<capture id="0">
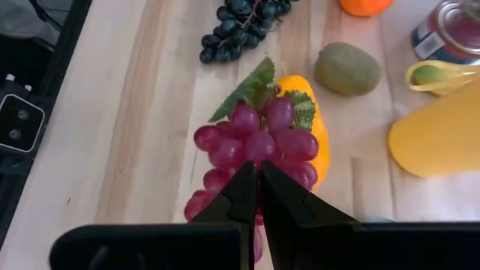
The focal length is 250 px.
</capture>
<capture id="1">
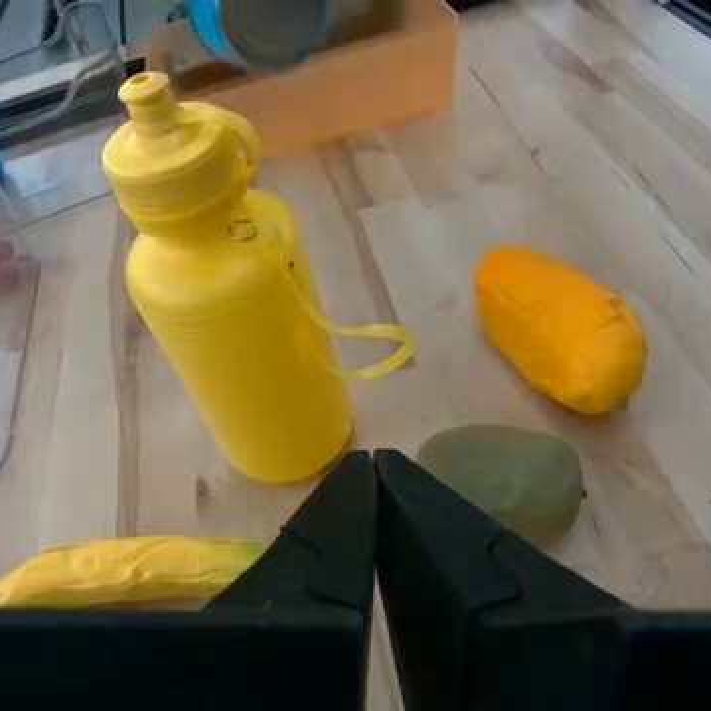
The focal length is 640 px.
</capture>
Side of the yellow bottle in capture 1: left.
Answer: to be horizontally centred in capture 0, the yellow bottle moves left.
